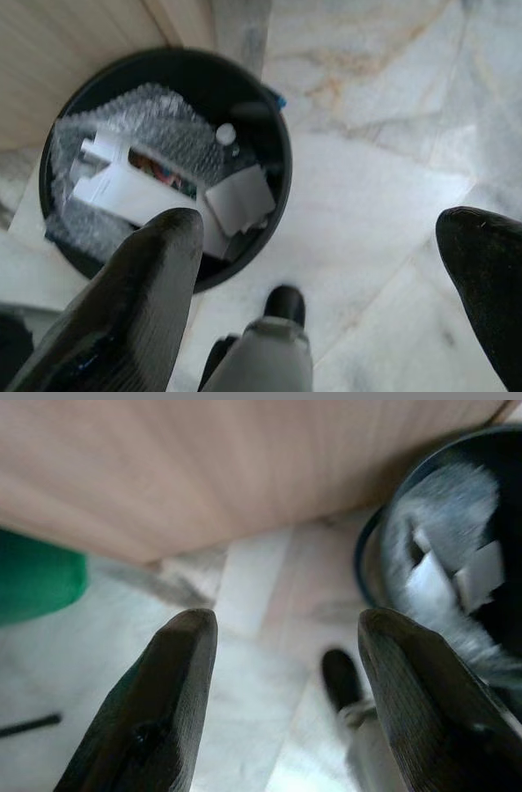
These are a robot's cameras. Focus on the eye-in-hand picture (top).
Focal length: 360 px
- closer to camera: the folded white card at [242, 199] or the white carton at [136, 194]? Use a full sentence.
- Comparing the folded white card at [242, 199] with the white carton at [136, 194], the nearer to the camera is the white carton.
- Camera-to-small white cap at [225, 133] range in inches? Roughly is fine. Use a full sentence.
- The distance between the lens and the small white cap at [225, 133] is 21 inches.
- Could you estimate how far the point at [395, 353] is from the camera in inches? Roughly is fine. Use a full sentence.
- In this image, the depth of the point at [395, 353] is roughly 24 inches.
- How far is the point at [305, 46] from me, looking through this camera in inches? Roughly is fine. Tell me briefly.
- The point at [305, 46] is at a depth of 27 inches.
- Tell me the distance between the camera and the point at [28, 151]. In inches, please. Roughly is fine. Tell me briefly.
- The camera depth at the point at [28, 151] is 30 inches.
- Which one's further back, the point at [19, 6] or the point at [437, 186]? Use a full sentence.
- Ranking the point at [19, 6] and the point at [437, 186] by depth, the farther comes out as the point at [437, 186].
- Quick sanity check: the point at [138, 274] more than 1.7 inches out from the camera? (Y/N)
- Y.
